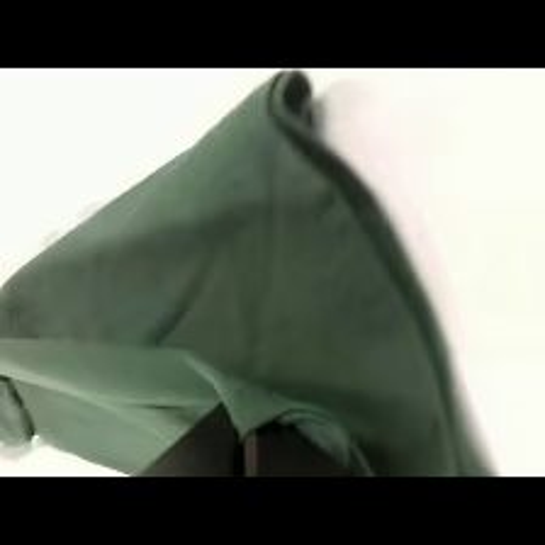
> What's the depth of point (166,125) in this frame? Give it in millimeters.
253 mm
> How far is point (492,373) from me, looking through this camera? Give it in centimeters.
16.7 cm
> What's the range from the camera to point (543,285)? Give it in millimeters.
146 mm
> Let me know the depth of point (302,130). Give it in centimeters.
18.8 cm
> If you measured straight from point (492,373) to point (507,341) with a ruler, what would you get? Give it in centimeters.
1.3 cm
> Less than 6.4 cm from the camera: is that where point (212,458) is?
no
